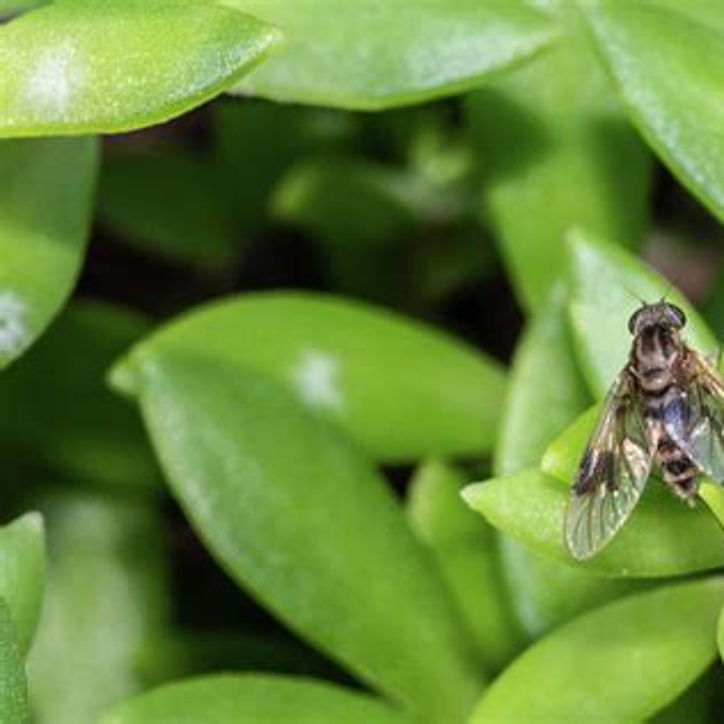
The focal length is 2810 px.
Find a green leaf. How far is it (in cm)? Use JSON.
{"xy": [342, 367], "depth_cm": 11.5}
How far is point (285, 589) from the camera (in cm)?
10.5
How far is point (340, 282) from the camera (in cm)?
13.6
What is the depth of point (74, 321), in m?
0.12
